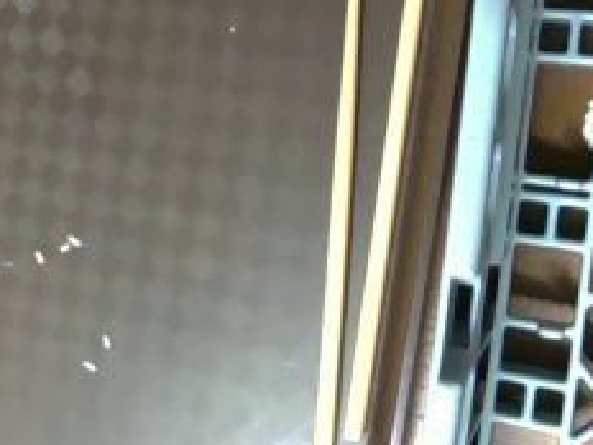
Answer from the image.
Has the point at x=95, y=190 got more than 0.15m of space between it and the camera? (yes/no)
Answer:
yes
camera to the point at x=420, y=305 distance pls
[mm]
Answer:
Its depth is about 329mm.
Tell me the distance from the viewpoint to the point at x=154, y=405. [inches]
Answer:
Its depth is about 14.7in.
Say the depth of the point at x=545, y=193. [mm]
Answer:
I'd estimate 307mm.
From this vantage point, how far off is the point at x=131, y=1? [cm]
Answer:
Somewhere near 36.0cm.
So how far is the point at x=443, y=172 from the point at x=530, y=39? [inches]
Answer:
Straight line: 2.4in.
